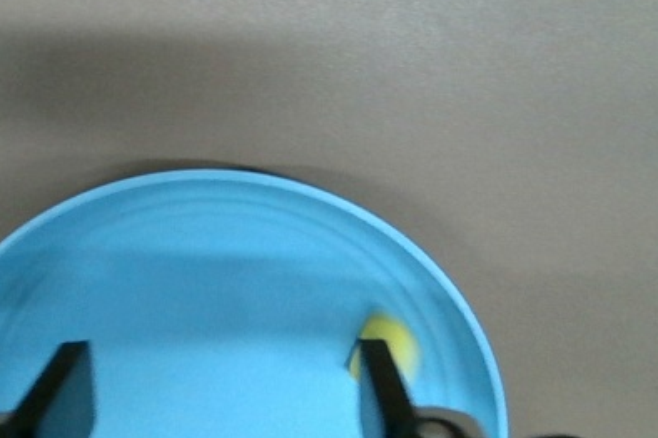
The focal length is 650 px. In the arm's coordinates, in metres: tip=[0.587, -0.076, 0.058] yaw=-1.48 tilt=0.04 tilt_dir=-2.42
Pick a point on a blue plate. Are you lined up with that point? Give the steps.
Blue plate: at (221, 291)
Where the gripper would land: (230, 279)
Error right in the picture ≈ -0.003 m
Error up in the picture ≈ -0.005 m
Picture right, in the arm's axes = (cos(yaw), sin(yaw)) = (cos(-1.48), sin(-1.48)) = (0.091, -0.996)
Picture up, in the arm's axes = (-sin(yaw), cos(yaw)) = (0.996, 0.091)
Move = error right × picture right + error up × picture up = -0.003 × (0.091, -0.996) + (-0.005) × (0.996, 0.091) = (-0.005, 0.003) m
Goal = tip + move = (0.587, -0.076) + (-0.005, 0.003) = (0.582, -0.073) m
Distance to move = √((-0.005)² + 0.003²) = 0.006 m
Lined up (within 0.02 m)? 0.006 < 0.02, so yes
